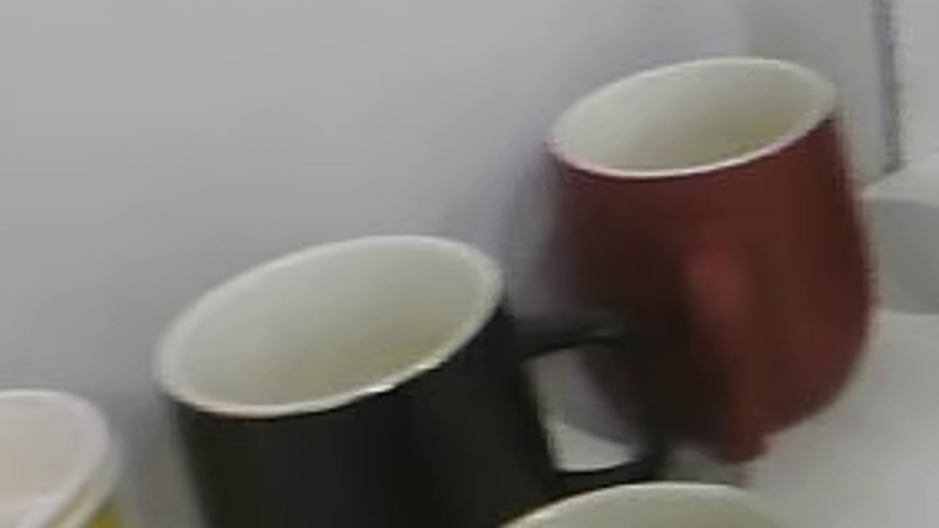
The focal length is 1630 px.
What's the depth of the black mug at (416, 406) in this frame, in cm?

36.0 centimeters

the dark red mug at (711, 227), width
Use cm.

8.1 centimeters

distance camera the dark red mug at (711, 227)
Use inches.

16.6 inches

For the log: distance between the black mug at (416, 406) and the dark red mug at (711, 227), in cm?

10.5 centimeters

